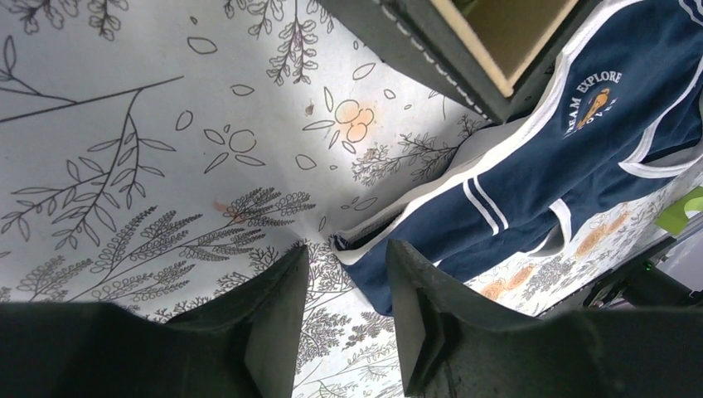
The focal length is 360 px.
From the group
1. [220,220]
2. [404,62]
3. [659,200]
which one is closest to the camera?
[404,62]

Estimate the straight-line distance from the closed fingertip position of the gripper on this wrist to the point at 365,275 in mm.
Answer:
27

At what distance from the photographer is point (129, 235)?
0.355 ft

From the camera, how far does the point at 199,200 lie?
113 mm

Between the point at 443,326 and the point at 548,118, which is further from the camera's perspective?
the point at 548,118

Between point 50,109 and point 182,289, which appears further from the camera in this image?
point 182,289

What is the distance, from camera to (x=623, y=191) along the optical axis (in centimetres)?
25.8

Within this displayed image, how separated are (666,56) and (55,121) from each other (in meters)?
0.255

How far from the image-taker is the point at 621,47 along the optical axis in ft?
0.535

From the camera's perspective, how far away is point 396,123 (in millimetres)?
137

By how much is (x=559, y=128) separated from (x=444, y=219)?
0.069 metres

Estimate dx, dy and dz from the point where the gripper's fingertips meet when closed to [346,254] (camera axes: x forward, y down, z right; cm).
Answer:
(0.5, 0.4, -0.1)

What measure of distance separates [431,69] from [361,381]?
24.6 cm

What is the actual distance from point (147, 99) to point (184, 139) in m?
0.014

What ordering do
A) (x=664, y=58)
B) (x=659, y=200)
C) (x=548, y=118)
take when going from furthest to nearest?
(x=659, y=200) > (x=664, y=58) > (x=548, y=118)

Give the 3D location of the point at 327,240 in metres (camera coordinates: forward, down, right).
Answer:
(0.155, 0.016, -0.011)

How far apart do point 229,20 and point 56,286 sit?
93 mm

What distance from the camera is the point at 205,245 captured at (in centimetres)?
12.4

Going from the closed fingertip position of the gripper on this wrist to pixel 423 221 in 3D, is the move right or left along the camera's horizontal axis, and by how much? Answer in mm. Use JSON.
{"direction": "right", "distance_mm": 34}

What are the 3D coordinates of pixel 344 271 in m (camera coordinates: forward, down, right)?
(0.174, 0.033, -0.004)

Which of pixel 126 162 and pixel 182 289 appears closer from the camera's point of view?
pixel 126 162

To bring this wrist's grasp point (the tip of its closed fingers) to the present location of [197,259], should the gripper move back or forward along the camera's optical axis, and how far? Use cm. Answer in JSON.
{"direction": "back", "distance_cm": 2.3}

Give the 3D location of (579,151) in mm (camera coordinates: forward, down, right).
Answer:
(191, -28, 122)

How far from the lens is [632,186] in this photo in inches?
10.22

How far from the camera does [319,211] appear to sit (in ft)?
0.469

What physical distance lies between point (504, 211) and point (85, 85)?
0.174 m

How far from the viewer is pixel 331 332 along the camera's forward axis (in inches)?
7.90
